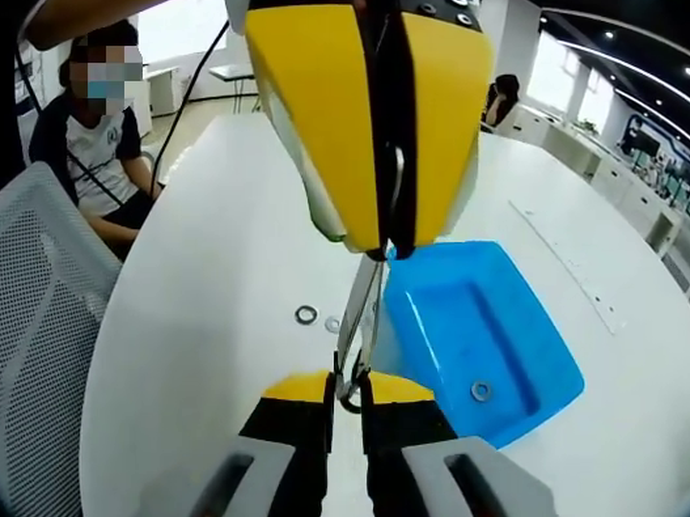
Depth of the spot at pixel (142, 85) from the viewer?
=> 209.3 cm
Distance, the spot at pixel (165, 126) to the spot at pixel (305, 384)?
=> 388.9 cm
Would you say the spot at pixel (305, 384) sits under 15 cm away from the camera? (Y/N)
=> Y
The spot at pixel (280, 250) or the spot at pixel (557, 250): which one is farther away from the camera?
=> the spot at pixel (557, 250)
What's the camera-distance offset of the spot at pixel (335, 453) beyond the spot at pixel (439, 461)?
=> 9.9 cm
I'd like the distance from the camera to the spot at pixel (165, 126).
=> 271.1 cm
